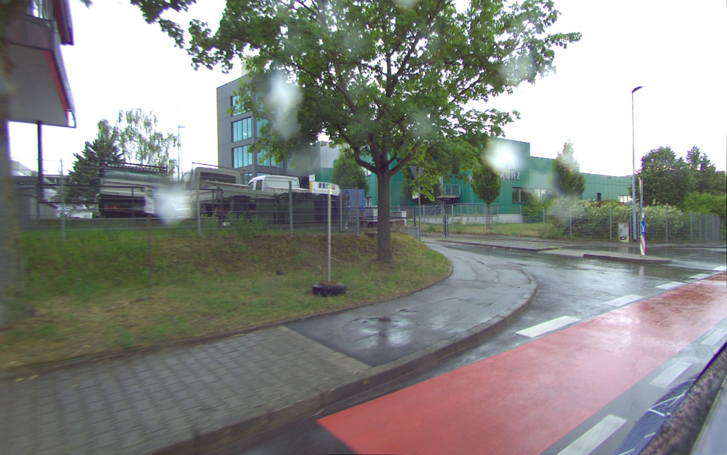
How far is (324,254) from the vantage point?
10.2 m

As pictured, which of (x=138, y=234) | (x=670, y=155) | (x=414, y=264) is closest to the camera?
(x=138, y=234)

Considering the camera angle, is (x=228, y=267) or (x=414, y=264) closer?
(x=228, y=267)

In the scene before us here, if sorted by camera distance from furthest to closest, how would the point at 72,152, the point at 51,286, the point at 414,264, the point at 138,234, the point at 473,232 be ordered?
1. the point at 72,152
2. the point at 473,232
3. the point at 414,264
4. the point at 138,234
5. the point at 51,286

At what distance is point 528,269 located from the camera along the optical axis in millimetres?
10570

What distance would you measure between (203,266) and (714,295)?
34.6 ft

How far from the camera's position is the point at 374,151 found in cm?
1006

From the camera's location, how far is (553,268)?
11406 mm

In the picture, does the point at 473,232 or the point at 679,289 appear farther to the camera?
the point at 473,232

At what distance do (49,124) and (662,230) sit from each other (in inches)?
1401

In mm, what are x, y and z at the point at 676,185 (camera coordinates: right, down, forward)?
(27065, -3103, 31957)

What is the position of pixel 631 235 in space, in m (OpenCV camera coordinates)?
(18.47, 0.80, 25.49)

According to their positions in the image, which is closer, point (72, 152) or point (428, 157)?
point (428, 157)

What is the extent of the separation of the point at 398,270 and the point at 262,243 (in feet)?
11.3

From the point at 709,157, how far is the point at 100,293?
49.4 metres

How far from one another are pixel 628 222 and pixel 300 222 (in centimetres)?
2417

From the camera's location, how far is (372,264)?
32.1ft

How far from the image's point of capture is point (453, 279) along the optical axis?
28.3ft

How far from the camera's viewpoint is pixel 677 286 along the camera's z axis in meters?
8.89

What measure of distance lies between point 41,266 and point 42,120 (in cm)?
1034

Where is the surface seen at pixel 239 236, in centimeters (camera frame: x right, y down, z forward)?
(-295, 32, 932)

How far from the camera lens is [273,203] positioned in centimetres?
1193

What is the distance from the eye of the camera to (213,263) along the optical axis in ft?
25.9
